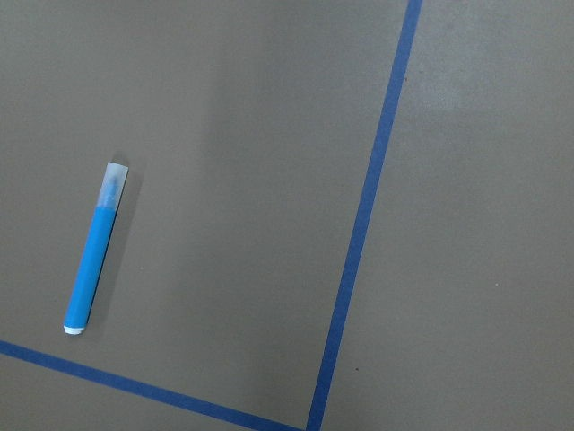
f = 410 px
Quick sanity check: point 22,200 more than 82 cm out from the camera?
No
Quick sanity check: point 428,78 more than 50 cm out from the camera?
No
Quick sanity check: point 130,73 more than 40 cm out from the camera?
No
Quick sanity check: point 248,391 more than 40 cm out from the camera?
No
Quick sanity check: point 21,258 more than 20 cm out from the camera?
Yes
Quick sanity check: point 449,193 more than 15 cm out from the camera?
Yes
